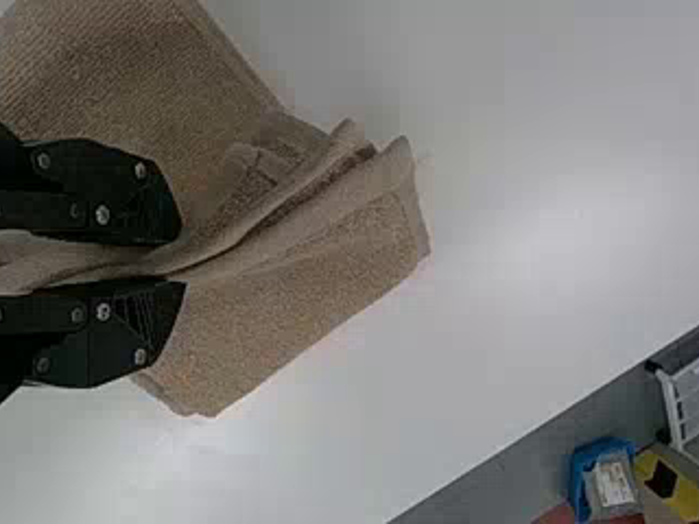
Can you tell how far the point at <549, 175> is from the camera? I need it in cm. The camera is 34.5 cm from the point at <549, 175>.
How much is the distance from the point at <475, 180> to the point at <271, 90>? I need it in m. Roughly 0.149 m in a straight line.
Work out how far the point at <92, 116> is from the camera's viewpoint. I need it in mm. The camera is 233 mm from the point at <92, 116>.
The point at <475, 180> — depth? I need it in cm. 32.8 cm.
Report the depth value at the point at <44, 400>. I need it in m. It's roughly 0.291 m from the lens.
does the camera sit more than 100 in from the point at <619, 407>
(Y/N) N.
